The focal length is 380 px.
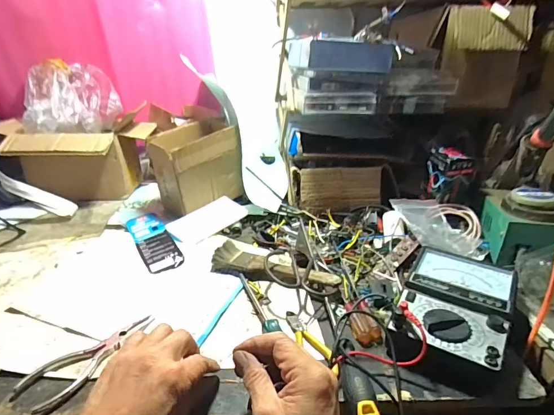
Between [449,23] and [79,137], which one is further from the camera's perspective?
[79,137]

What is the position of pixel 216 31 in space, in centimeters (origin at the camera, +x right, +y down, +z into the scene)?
(-13.9, -39.8, 84.5)

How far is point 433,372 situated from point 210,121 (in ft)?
1.830

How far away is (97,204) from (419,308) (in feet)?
2.045

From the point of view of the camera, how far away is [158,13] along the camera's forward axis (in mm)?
809

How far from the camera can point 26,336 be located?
441 mm

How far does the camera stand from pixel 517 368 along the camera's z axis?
40.9cm

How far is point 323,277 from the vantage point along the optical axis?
0.506 m

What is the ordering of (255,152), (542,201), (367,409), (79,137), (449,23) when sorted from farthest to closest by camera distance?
(255,152), (79,137), (449,23), (542,201), (367,409)

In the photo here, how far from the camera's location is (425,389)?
1.277 ft

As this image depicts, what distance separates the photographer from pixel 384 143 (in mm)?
767

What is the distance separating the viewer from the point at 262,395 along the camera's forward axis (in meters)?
0.310

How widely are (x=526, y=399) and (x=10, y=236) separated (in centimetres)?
77.6

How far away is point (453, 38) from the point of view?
61.3 centimetres

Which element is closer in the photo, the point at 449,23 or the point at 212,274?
the point at 212,274

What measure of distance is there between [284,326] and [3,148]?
0.611 metres

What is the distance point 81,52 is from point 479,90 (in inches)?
30.66

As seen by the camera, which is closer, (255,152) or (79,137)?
(79,137)

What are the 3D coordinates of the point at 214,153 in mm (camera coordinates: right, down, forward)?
(-114, -96, 672)

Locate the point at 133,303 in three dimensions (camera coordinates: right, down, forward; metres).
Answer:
(-0.193, 0.129, 0.495)

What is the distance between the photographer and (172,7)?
0.811 metres

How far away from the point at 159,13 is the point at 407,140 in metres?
0.590

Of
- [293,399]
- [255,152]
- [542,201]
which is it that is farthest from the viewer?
[255,152]
